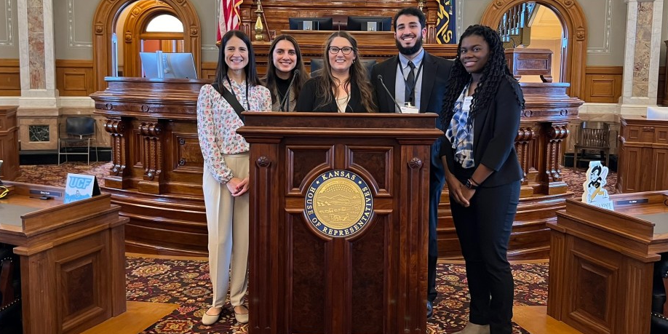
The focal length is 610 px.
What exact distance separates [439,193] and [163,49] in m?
12.5

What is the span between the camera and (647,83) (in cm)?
1077

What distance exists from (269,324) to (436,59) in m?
1.59

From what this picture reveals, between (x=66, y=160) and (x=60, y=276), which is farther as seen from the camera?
(x=66, y=160)

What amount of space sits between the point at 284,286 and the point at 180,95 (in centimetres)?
296

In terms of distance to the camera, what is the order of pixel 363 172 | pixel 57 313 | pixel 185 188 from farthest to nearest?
pixel 185 188 > pixel 57 313 > pixel 363 172

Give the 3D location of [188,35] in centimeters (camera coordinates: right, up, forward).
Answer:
(-261, 236, 1088)

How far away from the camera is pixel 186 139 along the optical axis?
5.18 meters

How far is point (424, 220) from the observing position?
8.10 ft

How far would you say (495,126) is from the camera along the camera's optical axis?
2.69m

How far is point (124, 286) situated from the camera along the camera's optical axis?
3.42 m

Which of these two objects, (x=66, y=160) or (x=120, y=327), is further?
(x=66, y=160)

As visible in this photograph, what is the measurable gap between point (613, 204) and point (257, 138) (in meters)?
2.02

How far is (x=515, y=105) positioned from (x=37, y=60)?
1005 centimetres

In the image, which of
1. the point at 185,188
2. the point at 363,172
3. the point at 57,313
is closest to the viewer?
the point at 363,172

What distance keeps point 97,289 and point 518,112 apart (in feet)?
7.60

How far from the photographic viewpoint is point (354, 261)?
2.49 m

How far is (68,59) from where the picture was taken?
428 inches

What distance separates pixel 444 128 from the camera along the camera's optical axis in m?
2.96

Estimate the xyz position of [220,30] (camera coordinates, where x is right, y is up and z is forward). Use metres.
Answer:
(-1.75, 2.09, 9.33)

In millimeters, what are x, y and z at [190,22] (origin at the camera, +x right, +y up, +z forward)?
(-2581, 2600, 10886)

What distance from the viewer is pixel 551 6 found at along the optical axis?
36.9ft

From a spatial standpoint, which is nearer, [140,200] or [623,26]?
[140,200]
